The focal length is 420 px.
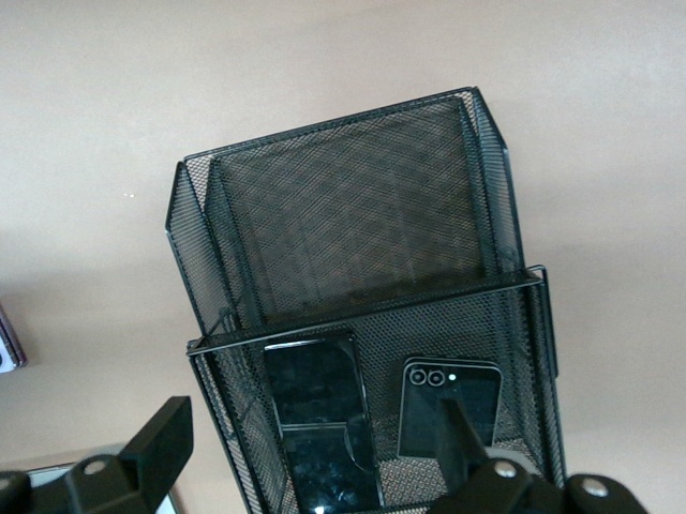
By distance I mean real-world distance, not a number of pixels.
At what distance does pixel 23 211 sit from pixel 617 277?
62.0cm

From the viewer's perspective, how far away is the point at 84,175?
1.369 ft

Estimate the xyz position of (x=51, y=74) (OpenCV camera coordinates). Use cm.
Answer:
(-28.2, -17.7, 39.5)

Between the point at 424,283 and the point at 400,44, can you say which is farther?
the point at 424,283

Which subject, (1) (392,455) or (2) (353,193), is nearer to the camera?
(1) (392,455)

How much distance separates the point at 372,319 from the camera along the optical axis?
0.31 meters

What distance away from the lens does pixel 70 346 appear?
18.37 inches

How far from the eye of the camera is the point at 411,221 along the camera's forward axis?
414mm

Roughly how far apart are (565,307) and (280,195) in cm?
31.7

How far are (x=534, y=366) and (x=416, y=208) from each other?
0.18 m

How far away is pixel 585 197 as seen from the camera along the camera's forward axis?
15.86 inches

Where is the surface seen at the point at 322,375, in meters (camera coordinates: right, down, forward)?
(-0.018, 0.088, 0.311)

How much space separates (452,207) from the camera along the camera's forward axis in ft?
1.34

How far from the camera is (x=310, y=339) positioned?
0.999ft

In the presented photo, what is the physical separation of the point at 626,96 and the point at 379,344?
32.3cm

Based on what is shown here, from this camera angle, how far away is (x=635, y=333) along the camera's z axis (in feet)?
1.43

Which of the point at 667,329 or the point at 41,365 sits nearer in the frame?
the point at 667,329

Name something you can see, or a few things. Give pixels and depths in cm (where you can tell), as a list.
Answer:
- squarish black phone (421, 416): 31.2 cm
- long black slab (323, 429): 32.3 cm
- black mesh basket (354, 203)
